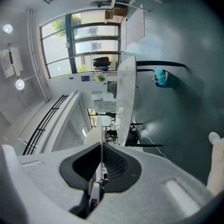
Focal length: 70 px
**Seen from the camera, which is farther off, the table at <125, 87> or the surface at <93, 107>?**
The surface at <93, 107>.

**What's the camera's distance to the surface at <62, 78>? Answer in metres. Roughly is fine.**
About 2.95 metres.

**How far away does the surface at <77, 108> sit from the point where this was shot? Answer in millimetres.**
About 3793 millimetres.

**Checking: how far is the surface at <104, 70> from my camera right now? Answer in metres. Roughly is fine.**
About 3.00 metres.

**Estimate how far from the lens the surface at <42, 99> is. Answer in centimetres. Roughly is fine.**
About 298 centimetres.

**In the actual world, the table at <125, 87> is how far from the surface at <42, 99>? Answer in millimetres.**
About 5252 millimetres.

